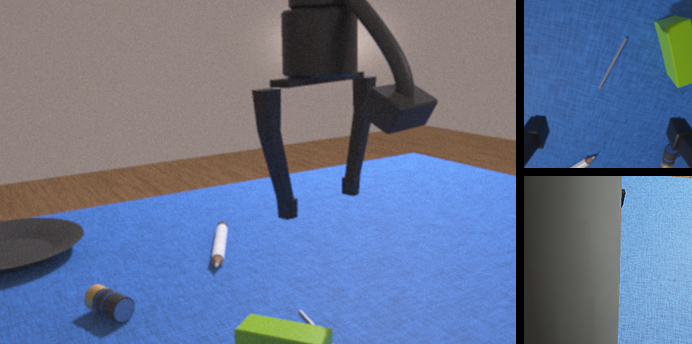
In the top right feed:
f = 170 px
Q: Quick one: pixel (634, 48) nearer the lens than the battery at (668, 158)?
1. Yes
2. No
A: 1
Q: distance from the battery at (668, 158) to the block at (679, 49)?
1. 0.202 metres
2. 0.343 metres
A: 1
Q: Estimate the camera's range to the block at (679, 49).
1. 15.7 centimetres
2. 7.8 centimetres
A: 1
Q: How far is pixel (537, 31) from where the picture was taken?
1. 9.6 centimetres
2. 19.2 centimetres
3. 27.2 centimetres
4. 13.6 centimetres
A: 2
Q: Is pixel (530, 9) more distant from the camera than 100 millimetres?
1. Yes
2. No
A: 1
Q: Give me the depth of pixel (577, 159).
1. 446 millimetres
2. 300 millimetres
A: 2
